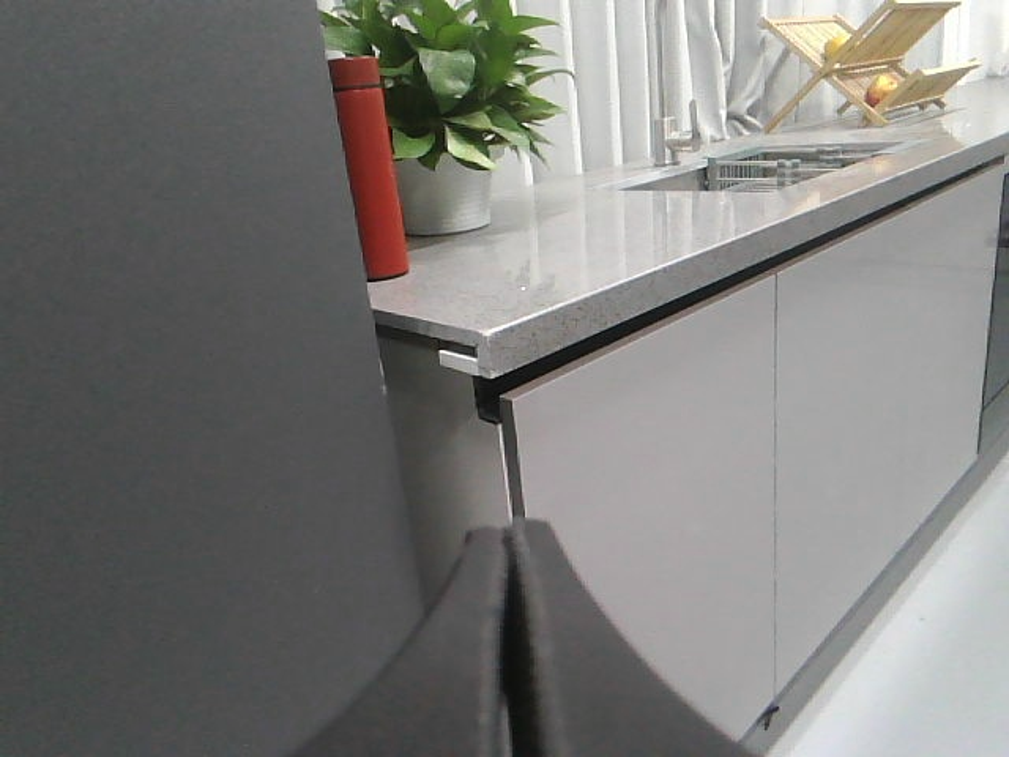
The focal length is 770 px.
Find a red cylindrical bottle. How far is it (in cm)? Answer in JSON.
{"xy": [355, 78], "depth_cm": 79.1}
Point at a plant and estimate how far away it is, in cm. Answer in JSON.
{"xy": [461, 71], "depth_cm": 96.8}
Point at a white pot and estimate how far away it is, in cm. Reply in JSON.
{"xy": [446, 201], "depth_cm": 110.5}
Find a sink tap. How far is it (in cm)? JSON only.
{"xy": [670, 141], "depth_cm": 166.8}
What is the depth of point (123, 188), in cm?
43.6
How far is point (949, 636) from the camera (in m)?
1.494
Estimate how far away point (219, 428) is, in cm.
50.7
